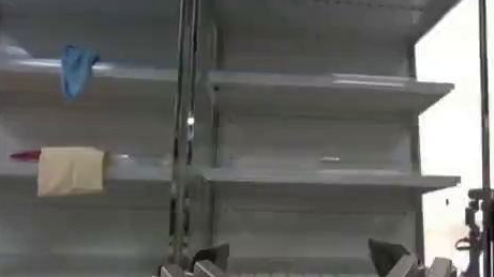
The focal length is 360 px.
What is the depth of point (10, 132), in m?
1.48
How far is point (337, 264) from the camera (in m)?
1.43
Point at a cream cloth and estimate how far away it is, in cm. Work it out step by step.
Pixel: (70, 170)
Endpoints: (38, 171), (103, 171)
Size in the image = 103 − 38 = 65 px
Real size ≈ 19.7 cm
Depth = focal length × real size / size in the image = 360 × 19.7 / 65 = 109.1 cm
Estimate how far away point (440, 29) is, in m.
1.72
